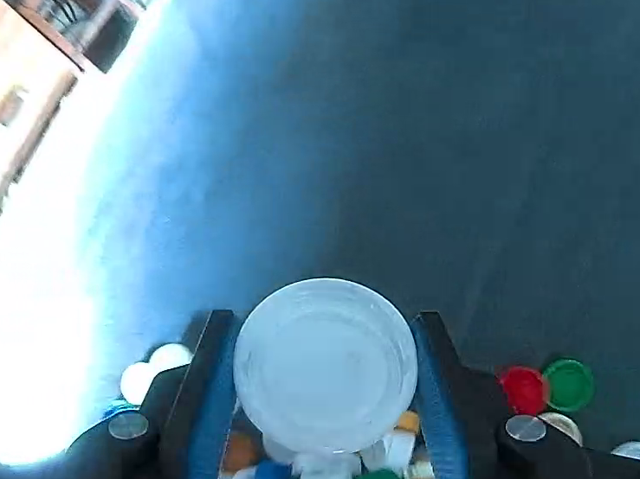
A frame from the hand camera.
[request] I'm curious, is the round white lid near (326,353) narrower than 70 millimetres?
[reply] Yep.
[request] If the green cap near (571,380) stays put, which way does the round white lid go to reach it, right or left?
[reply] Right.
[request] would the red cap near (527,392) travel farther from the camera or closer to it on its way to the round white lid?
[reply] Closer.
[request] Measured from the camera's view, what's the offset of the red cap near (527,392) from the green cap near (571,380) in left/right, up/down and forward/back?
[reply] 27 millimetres left, 5 millimetres down and 3 millimetres forward.
